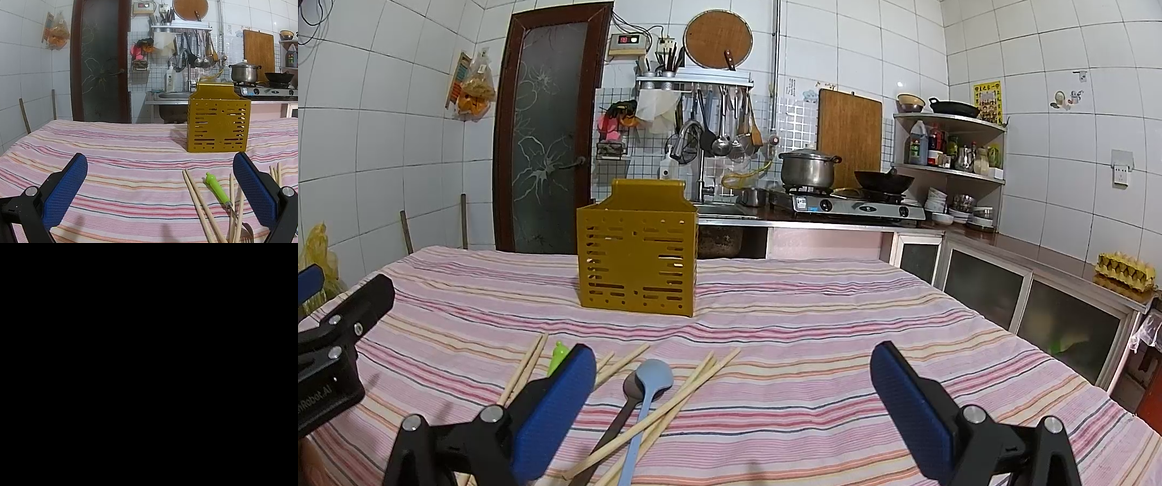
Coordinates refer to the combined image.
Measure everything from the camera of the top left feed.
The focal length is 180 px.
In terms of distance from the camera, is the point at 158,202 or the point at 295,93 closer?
the point at 158,202

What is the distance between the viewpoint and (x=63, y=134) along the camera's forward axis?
1.631ft

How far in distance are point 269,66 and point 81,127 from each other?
197.3 centimetres

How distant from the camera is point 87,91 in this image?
1.770 m

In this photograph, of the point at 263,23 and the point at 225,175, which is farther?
the point at 263,23

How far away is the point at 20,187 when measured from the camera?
0.781 ft

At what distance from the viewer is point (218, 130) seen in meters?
0.395

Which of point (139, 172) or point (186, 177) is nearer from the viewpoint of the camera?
point (186, 177)

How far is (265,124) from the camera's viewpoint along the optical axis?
0.544m

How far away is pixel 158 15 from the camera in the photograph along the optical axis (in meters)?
1.498

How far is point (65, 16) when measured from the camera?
152.9 cm

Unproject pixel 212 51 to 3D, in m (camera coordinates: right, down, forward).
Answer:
(0.610, -0.668, 1.530)

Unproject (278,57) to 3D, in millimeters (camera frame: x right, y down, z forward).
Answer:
(1529, -727, 1572)

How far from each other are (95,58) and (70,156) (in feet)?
5.012

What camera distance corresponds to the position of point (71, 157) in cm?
37.2

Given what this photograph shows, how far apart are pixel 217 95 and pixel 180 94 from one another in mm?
1082

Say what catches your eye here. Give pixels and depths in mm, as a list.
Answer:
- yellow slotted holder (218, 120): 389 mm
- striped tablecloth (130, 152): 415 mm
- fork (218, 190): 250 mm

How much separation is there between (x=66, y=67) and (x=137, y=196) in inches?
70.88
